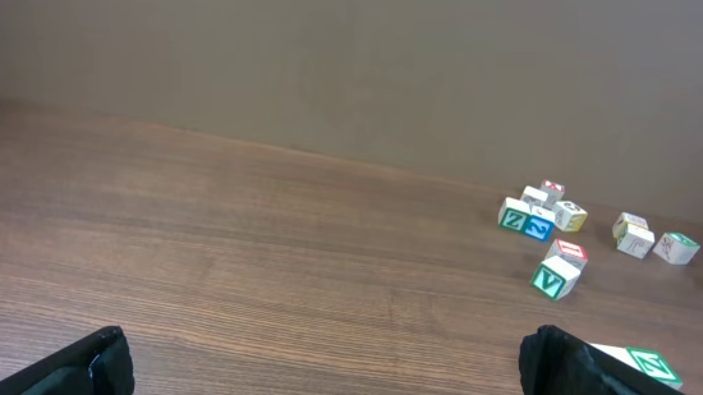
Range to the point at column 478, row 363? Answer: 33 cm
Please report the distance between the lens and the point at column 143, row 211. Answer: 42 cm
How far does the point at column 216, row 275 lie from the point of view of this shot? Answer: 36 cm
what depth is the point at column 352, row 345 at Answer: 32 cm
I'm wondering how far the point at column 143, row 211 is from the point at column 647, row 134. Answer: 68 cm
